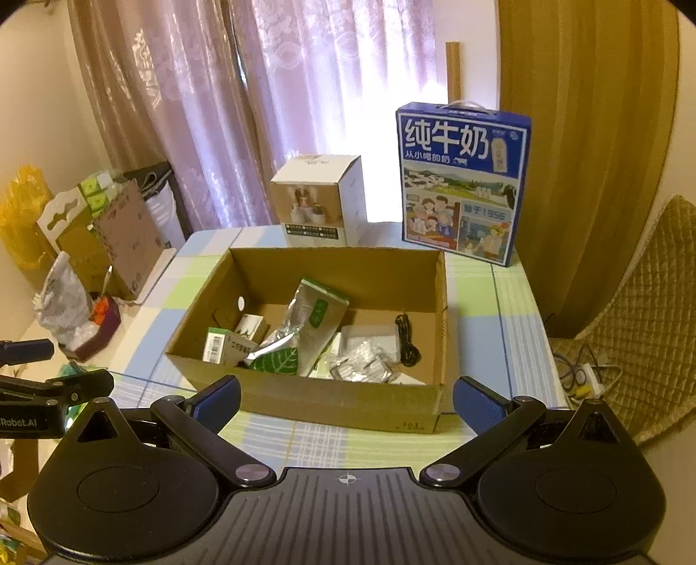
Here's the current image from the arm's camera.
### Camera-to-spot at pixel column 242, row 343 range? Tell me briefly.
Approximately 40.8 centimetres.

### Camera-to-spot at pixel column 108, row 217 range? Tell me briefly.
Approximately 99.0 centimetres.

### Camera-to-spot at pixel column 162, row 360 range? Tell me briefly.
Approximately 51.0 centimetres.

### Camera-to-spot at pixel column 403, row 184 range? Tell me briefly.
Approximately 56.2 centimetres.

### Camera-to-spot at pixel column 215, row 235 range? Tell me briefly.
Approximately 77.4 centimetres.

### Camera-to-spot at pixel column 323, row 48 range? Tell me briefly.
Approximately 104.9 centimetres.

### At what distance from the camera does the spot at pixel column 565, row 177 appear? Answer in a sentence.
The spot at pixel column 565, row 177 sits about 55.9 centimetres away.

